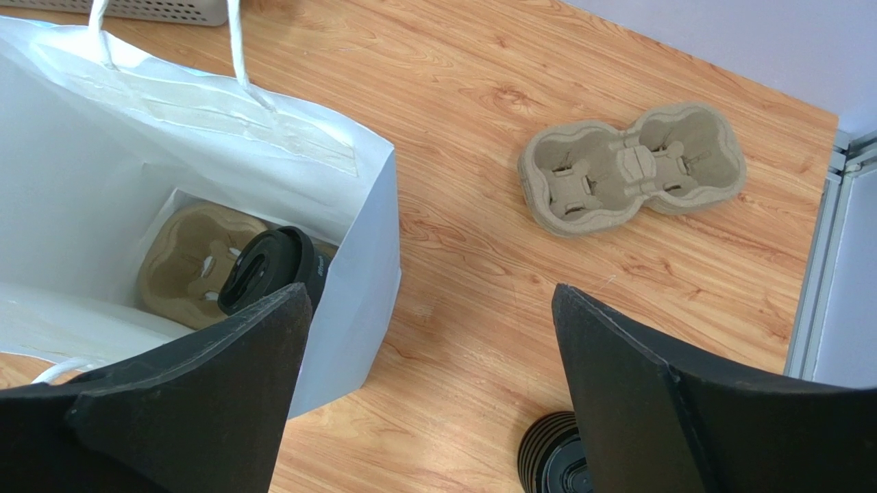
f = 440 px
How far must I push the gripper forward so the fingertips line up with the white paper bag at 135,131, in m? 0.149 meters
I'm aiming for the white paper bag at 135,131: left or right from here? left
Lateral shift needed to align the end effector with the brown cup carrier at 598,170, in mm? 164 millimeters right
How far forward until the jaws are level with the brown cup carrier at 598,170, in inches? 10.0 inches
